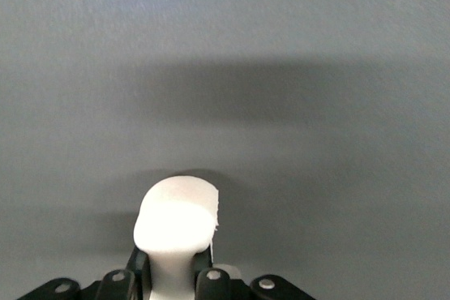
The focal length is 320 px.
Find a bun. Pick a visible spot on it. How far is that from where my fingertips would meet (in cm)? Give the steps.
Where the fingertips would meet: pixel (174, 266), depth ~ 16.4 cm
Bun: pixel (177, 229), depth ~ 14.2 cm
Ahead = object depth - fingertip depth = 14.2 - 16.4 = -2.2 cm
Right of the fingertips ~ 0.2 cm
Down from the fingertips ~ -2.5 cm
Straight-line distance = sqrt(ahead**2 + right**2 + down**2) = sqrt((-2.2)**2 + 0.2**2 + (-2.5)**2) = 3.3 cm
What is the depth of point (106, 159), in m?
0.17
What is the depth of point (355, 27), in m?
0.15
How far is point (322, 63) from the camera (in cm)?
15.4
